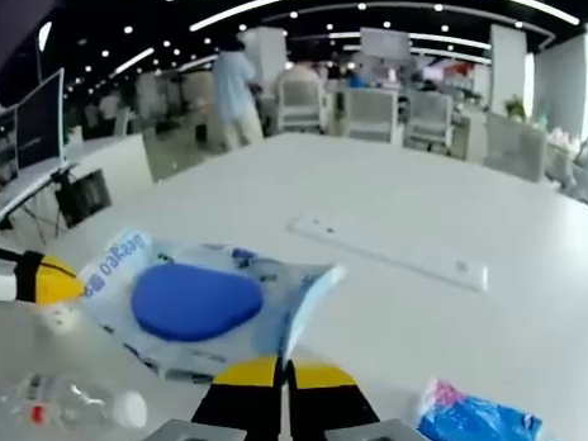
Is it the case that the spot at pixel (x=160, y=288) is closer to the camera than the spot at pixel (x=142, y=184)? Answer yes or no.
Yes.

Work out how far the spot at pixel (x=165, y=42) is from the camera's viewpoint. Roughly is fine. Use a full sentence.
The camera is separated from the spot at pixel (x=165, y=42) by 409 centimeters.

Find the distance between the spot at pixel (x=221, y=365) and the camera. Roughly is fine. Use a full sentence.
The depth of the spot at pixel (x=221, y=365) is 13 centimeters.

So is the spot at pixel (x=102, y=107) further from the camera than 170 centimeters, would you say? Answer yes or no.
Yes.

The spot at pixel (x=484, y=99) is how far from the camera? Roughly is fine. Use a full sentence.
The camera is separated from the spot at pixel (x=484, y=99) by 384 centimeters.

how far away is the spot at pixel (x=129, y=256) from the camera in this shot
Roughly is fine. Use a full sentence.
From the viewpoint of this photo, the spot at pixel (x=129, y=256) is 21 centimeters away.

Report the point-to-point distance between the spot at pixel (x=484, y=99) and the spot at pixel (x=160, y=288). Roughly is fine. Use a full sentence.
The distance of the spot at pixel (x=484, y=99) from the spot at pixel (x=160, y=288) is about 579 centimeters.

